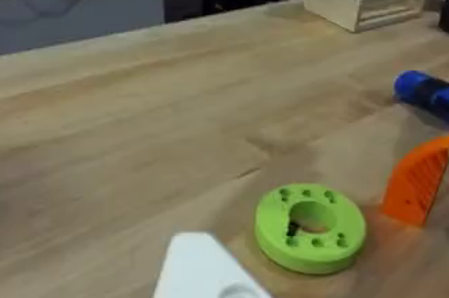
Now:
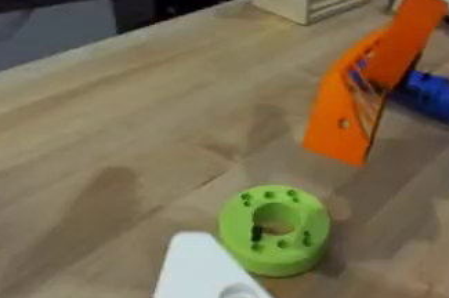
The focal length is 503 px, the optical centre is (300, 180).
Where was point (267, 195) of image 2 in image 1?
[304, 193]
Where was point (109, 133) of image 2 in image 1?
[157, 114]
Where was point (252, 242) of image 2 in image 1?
[287, 237]
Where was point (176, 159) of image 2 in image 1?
[218, 147]
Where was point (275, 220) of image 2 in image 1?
[311, 218]
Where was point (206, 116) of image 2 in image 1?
[251, 109]
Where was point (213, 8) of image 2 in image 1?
[266, 7]
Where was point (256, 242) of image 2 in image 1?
[291, 237]
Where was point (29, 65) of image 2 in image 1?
[86, 41]
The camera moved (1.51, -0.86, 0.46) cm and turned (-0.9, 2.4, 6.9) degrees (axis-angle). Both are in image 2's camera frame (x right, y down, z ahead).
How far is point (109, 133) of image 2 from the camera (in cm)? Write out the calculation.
Same point in image 1: (157, 114)
Lens distortion: small
With the camera's turn undone = (157, 114) rotated by (0.9, -2.4, -6.9) degrees = (126, 124)
Shift in x = 126 - 109 = 17 px
Pixels from centre = 126 - 300 = -174 px
Depth = (focal length * move right - pixels from centre * move ahead) / shift = (503 * 1.51 - (-174) * 0.46) / 17 = (759.53 - (-80.04)) / 17 = 839.57 / 17 = 49.4 cm
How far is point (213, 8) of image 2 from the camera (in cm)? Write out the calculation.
Same point in image 1: (266, 7)
Lens distortion: small
With the camera's turn undone = (266, 7) rotated by (0.9, -2.4, -6.9) degrees = (223, 4)
Shift in x = 223 - 213 = 10 px
Pixels from centre = 223 - 300 = -77 px
Depth = (focal length * move right - pixels from centre * move ahead) / shift = (503 * 1.51 - (-77) * 0.46) / 10 = (759.53 - (-35.42)) / 10 = 794.95 / 10 = 79.5 cm
